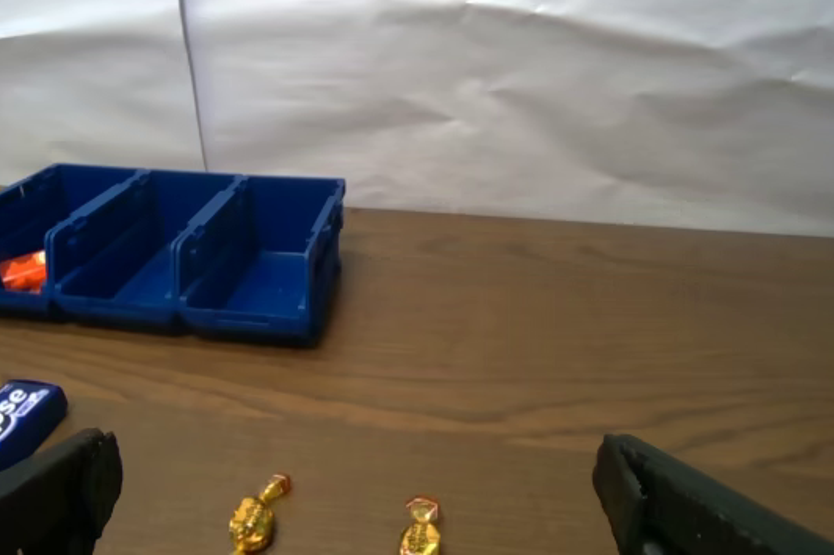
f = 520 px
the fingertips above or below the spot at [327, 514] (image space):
Above
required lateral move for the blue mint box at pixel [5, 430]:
Left
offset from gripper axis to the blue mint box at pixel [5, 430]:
Left by 20.5cm and down by 13.9cm
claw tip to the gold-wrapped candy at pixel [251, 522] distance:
19.0cm
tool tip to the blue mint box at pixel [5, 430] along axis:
13.6cm
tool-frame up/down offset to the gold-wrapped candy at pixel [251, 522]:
Down by 15.6cm
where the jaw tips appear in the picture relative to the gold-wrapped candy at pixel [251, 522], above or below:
Above
